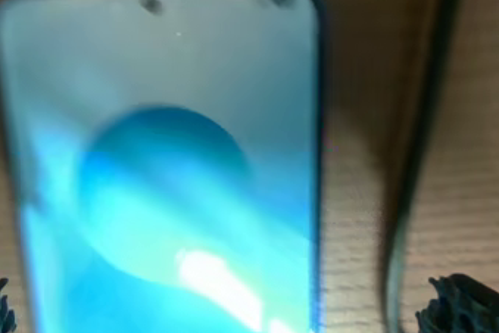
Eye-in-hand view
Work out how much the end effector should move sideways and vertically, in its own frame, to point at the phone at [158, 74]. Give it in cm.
left 1.2 cm; up 3.7 cm
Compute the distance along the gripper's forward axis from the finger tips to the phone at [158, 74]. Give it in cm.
3.3 cm
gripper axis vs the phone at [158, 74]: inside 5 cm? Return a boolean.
true
